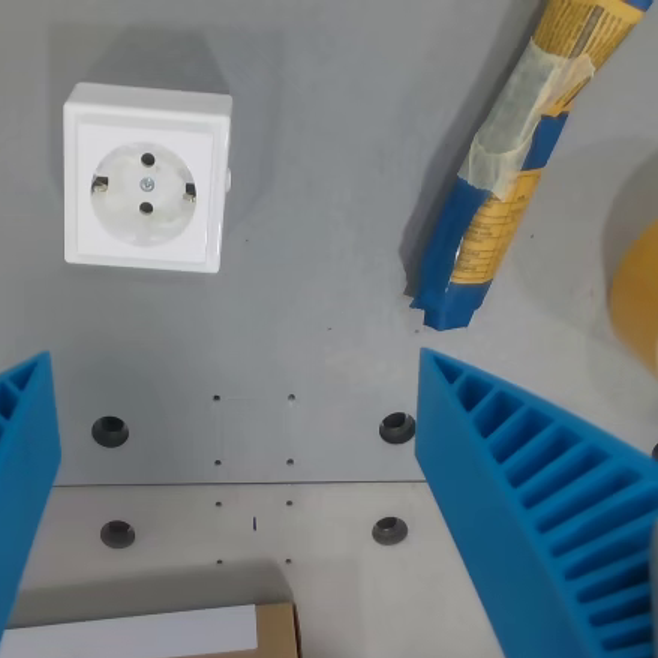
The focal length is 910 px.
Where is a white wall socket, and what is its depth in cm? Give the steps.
Pixel: (144, 149)
Edge pixels: (137, 265), (150, 89)
Apparent size = √((150 − 137)² + (265 − 89)²) = 176 px
True size ≈ 7.0 cm
Distance = focal length × true size / apparent size = 910 × 7.0 / 176 = 36.2 cm
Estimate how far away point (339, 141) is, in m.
0.383
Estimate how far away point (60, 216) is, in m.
0.397
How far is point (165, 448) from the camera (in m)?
0.447
